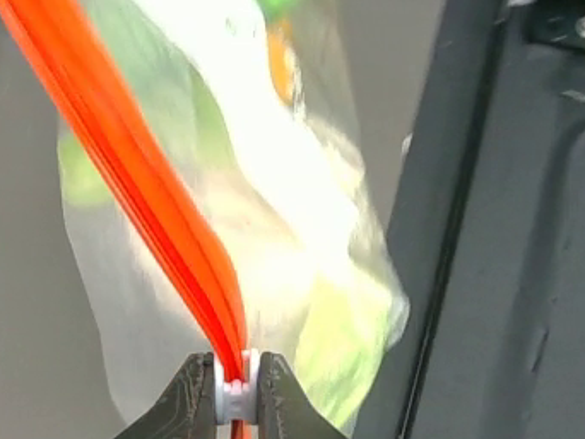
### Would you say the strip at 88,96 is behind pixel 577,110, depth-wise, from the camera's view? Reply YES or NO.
NO

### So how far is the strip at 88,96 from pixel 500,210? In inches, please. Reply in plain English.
The 3D distance between the strip at 88,96 and pixel 500,210 comes to 12.9 inches.

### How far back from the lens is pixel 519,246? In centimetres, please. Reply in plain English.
The estimated depth of pixel 519,246 from the camera is 39.6 centimetres.

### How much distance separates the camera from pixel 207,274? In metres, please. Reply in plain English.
In this image, the depth of pixel 207,274 is roughly 0.122 metres.

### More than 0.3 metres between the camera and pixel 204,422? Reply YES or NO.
NO

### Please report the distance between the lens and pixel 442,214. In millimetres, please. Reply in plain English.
Pixel 442,214 sits 408 millimetres from the camera.

